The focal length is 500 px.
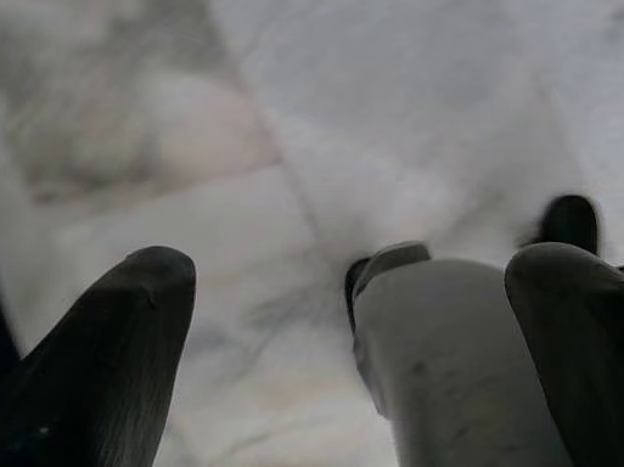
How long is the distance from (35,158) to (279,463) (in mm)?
492

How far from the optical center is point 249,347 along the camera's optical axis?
61.6 cm

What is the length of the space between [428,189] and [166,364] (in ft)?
1.77

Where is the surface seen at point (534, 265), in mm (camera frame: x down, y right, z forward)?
(6, 43, 94)

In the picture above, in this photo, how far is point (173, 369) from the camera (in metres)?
0.10

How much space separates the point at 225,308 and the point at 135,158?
0.22 metres

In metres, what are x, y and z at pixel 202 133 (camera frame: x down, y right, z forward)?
(-0.122, -0.134, 0.606)

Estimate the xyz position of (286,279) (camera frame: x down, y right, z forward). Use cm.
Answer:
(5.7, -3.1, 60.9)

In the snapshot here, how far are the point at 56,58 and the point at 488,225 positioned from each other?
1.868 feet

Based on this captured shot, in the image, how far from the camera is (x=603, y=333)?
0.07 m

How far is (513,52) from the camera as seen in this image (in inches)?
22.89

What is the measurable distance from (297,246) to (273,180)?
86 millimetres

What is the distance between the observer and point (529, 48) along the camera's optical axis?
580 millimetres

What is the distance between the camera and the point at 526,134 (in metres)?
0.59

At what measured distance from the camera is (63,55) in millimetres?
612

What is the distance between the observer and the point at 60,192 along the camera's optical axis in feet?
2.04

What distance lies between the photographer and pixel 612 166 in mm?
585

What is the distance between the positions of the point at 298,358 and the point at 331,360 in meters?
0.04
